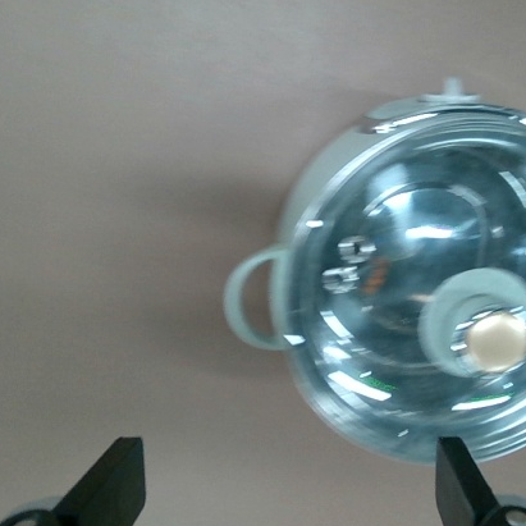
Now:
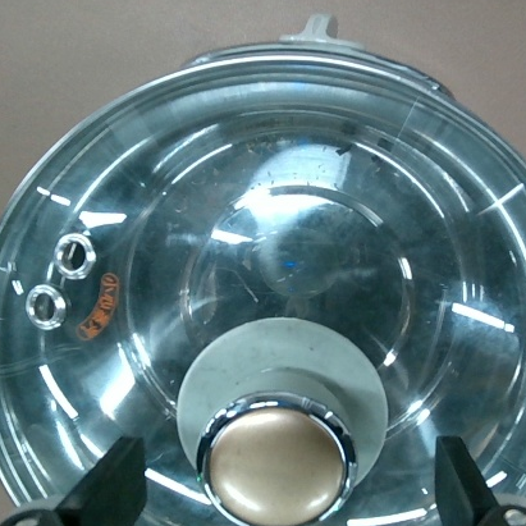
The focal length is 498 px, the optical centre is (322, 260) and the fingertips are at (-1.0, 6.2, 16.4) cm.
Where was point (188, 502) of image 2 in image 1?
[422, 394]
